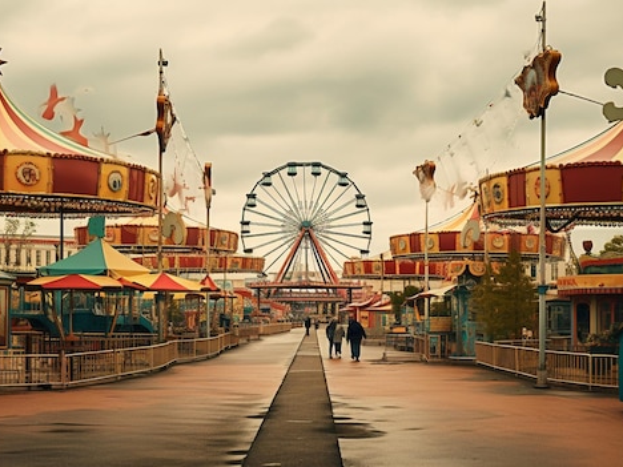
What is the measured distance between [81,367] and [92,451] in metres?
11.3

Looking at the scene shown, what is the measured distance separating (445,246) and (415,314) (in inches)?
278

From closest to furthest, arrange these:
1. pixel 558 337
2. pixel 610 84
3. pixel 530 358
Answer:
1. pixel 610 84
2. pixel 530 358
3. pixel 558 337

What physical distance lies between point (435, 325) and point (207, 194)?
14058 mm

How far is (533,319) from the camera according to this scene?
35640 millimetres

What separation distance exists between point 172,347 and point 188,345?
17.6 ft

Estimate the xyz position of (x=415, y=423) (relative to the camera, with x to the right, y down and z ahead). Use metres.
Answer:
(1.55, 2.83, 16.87)

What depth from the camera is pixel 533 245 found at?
2359 inches

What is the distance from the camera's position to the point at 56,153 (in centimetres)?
2930

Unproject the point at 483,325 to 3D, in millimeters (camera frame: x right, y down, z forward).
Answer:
(5594, 2981, 36862)

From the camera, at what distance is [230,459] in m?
12.9

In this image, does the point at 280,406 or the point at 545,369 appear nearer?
the point at 280,406

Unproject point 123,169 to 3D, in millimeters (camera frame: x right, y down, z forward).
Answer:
(-5133, -1741, 30981)

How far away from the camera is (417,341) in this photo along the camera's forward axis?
41366mm

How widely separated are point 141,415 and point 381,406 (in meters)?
4.37

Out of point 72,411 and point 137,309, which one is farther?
point 137,309

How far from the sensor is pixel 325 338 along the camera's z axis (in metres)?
66.7

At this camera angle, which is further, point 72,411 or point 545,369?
point 545,369

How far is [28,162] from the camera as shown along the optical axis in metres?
28.8

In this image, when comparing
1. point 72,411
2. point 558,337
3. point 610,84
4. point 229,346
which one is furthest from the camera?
point 229,346

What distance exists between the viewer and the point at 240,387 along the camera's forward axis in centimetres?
2447

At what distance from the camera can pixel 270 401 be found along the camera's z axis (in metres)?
21.0

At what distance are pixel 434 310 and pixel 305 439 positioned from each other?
32558 mm
